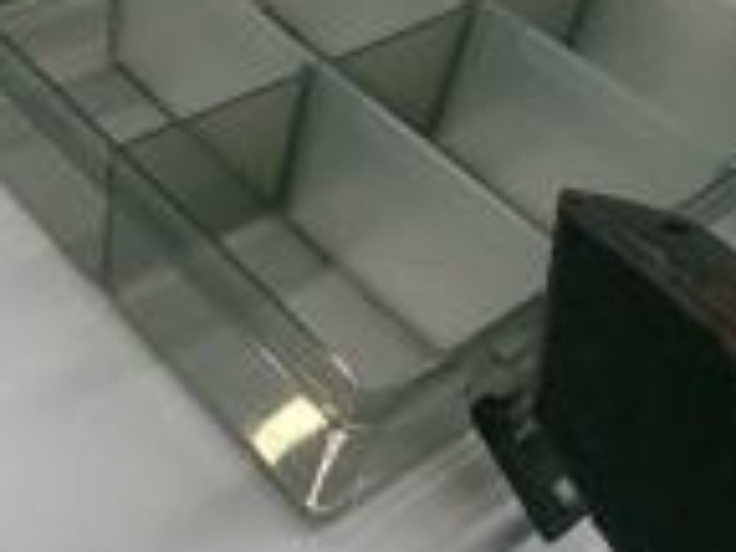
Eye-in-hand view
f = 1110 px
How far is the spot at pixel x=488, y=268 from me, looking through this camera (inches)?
approximately 8.1 in
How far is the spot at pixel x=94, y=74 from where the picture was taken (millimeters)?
approximately 261 mm
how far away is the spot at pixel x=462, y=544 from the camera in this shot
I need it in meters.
approximately 0.201 m
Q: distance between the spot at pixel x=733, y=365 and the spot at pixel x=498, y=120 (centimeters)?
approximately 17.9 cm
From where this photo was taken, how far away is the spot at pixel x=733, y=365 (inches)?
approximately 3.2 in
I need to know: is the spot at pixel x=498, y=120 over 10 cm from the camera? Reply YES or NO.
YES
